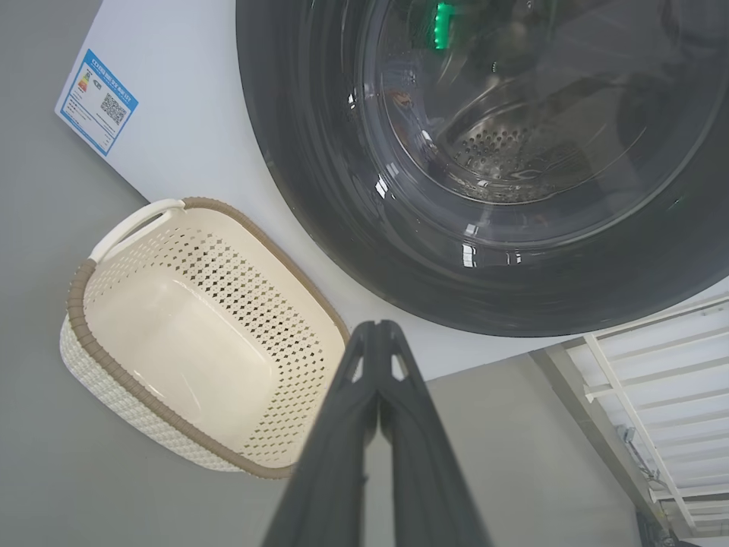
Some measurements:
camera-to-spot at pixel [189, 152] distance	42.4 cm
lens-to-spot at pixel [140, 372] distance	43.5 cm
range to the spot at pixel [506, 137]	34.7 cm
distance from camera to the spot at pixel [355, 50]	31.5 cm
